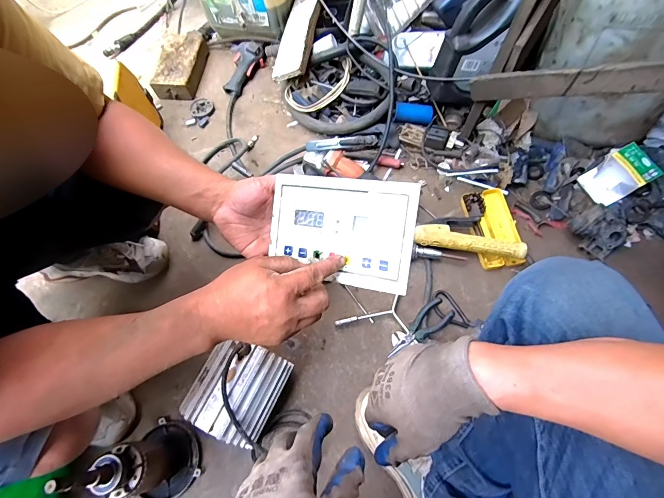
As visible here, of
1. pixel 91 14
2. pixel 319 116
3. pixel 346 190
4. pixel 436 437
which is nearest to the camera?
pixel 436 437

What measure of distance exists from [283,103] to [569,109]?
2.295 feet

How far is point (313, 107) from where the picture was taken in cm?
93.9

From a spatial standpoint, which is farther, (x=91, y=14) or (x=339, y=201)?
(x=91, y=14)

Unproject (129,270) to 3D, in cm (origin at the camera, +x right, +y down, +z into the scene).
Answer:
(-45.1, 4.8, 79.4)

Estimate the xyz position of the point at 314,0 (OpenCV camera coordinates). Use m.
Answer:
(-0.045, -0.631, 0.906)

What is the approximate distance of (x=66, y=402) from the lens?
0.987 ft

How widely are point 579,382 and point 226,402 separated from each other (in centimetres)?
48.7

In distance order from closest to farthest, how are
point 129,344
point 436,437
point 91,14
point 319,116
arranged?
1. point 436,437
2. point 129,344
3. point 319,116
4. point 91,14

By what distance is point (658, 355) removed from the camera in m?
0.276

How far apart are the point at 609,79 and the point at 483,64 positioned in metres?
0.262

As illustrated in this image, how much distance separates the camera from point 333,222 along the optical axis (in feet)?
1.357

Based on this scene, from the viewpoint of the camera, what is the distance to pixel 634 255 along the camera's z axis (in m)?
0.754

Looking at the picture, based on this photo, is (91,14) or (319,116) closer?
(319,116)

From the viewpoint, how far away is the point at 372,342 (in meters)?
0.749

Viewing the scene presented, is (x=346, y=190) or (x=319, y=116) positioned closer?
(x=346, y=190)

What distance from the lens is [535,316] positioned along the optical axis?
350 millimetres

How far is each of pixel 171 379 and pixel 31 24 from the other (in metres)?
0.636

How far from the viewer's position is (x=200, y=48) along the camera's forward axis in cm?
100.1

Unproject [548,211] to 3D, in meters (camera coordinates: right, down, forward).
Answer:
(0.497, -0.086, 0.818)

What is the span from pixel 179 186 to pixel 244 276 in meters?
0.191

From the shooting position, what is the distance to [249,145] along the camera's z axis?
0.943m

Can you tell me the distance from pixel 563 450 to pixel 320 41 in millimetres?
964
